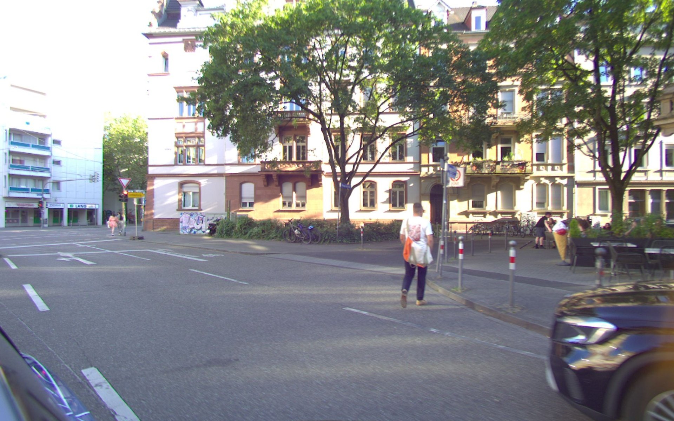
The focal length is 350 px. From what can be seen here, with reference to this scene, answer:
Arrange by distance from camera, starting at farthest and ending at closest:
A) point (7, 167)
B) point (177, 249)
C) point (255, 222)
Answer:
point (7, 167)
point (255, 222)
point (177, 249)

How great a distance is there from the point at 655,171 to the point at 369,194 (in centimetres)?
2196

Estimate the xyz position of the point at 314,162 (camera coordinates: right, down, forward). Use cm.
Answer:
(-124, -323, 2474)

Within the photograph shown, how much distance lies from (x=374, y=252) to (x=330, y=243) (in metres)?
2.99

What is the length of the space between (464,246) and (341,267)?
5070 mm

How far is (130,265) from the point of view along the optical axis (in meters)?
10.6

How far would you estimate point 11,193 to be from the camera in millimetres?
43048

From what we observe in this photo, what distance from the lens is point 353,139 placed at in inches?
922

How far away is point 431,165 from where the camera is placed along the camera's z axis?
28256 mm

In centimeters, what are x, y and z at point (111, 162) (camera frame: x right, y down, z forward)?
(-4270, -875, 6777)

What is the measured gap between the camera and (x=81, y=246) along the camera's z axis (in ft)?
59.1

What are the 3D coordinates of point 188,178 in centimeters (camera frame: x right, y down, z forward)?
(-1241, -262, 3038)

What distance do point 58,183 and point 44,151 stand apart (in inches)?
339

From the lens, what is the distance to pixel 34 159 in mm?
46210

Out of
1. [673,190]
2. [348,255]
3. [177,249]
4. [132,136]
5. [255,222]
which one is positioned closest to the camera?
[348,255]

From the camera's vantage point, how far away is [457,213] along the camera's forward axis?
2819 cm

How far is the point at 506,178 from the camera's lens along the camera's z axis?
91.4ft

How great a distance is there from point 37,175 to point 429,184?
49.1 m

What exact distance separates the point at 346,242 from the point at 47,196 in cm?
4821

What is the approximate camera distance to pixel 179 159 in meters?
34.8

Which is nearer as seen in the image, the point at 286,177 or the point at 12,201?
the point at 286,177

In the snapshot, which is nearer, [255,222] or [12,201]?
[255,222]
